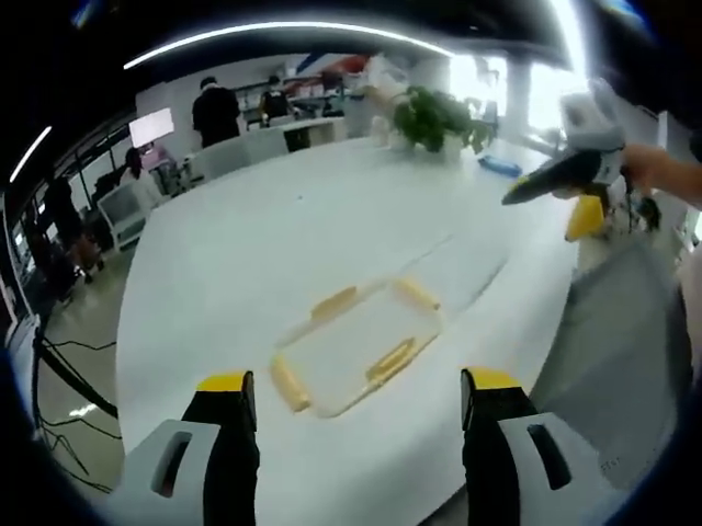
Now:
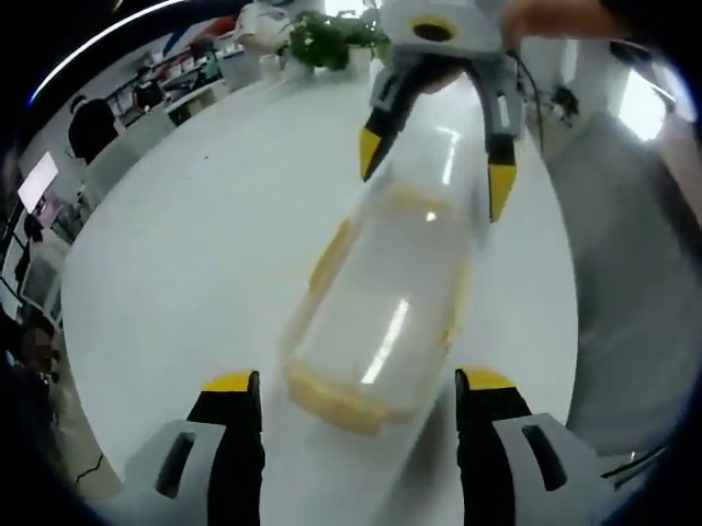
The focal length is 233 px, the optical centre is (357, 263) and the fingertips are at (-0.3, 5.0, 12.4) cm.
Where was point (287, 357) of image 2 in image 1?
[278, 351]
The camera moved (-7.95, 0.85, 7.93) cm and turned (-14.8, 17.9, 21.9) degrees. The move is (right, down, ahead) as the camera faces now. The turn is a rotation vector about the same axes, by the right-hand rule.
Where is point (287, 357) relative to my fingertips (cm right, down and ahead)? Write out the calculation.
Same point in image 1: (278, 351)
Lens distortion: small
Without the rotation = (278, 351) rotated by (14.8, -17.9, -21.9) degrees = (229, 334)
Parallax in x = 229 - 287 = -58 px
Pixels from centre = 229 - 357 = -128 px
Depth = (focal length · move right - pixels from centre · move ahead) / parallax = (233 · (-7.95) - (-128) · 7.93) / (-58) = (-1852.35 - (-1015.04)) / (-58) = -837.31 / (-58) = 14.4 cm
Right of the camera ≈ -4.7 cm
Down from the camera ≈ 6.4 cm
Offset = (right, down, depth) - fingertips = (-4.7, 6.4, 14.4) - (-0.3, 5.0, 12.4) = (-4.4, 1.4, 2.0) cm
Between the fingers? no
